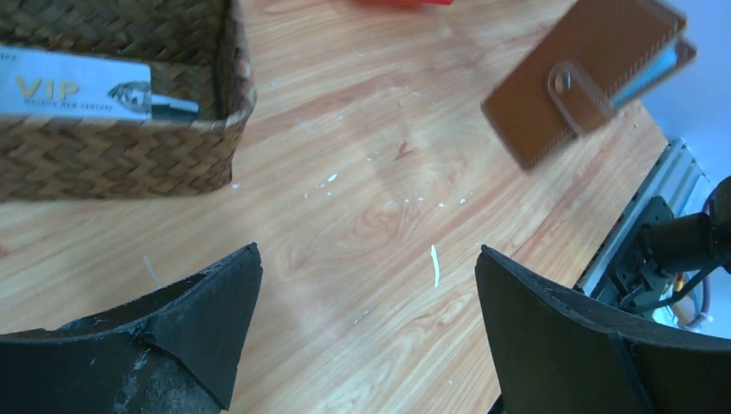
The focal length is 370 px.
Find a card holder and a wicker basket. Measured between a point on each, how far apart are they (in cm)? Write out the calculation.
Card holder: pixel (613, 49), depth ≈ 20.2 cm
Wicker basket: pixel (69, 157), depth ≈ 15.6 cm
Gap across the image ≈ 26.8 cm
Depth gap = 20.2 - 15.6 = 4.6 cm
Total distance = √(gap across the image² + depth gap²) = √(26.8² + 4.6²) = 27.2 cm
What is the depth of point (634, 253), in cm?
43.1
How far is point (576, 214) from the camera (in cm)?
41.3
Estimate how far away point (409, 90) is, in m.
0.348
